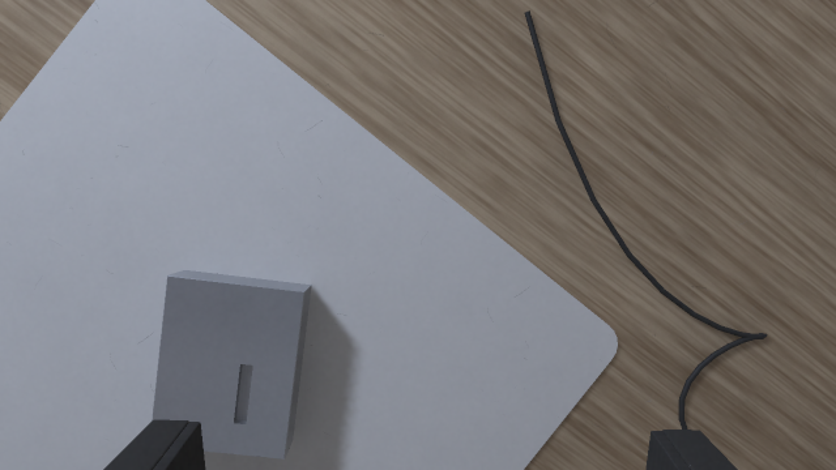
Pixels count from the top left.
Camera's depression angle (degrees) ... 86
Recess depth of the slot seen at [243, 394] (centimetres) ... 0.5
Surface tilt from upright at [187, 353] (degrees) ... 90
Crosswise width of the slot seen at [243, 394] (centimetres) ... 0.7
